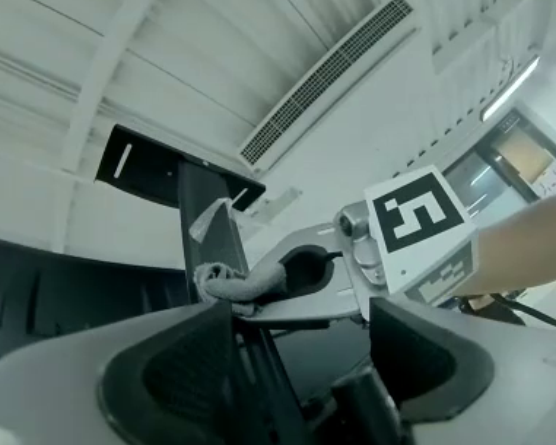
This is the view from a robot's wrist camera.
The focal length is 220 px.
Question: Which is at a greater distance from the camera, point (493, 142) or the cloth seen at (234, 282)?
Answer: point (493, 142)

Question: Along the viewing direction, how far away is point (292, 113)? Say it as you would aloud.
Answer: one hundred twenty centimetres

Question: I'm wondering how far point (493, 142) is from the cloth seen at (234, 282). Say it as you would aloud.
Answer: four hundred seventeen centimetres

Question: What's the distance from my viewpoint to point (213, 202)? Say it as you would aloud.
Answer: twenty-seven centimetres

